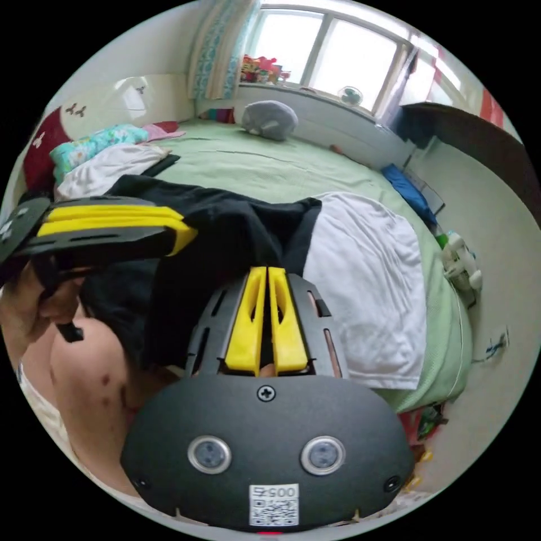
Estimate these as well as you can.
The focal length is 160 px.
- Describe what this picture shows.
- A fisheye view of a bedroom shows black and white clothes spread on a bed with a pale green cover, with black and yellow grippers in front of it.
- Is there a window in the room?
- Yes, there is.
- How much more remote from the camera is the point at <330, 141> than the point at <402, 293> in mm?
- 841 mm
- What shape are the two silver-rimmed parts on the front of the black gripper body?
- Round
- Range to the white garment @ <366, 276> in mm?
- 210 mm
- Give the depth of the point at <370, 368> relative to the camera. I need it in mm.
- 171 mm
